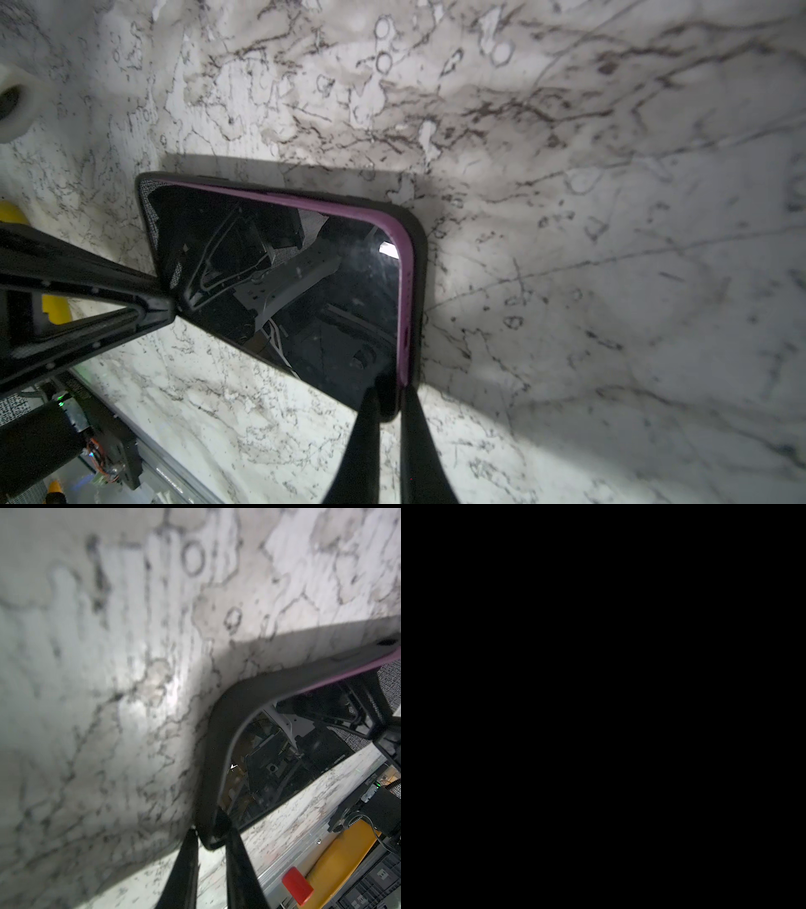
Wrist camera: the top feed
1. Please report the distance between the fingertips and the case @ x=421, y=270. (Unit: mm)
44 millimetres.
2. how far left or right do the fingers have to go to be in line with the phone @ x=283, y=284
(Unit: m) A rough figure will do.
Left by 0.04 metres.
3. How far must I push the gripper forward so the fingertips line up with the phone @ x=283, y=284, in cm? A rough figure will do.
3 centimetres.
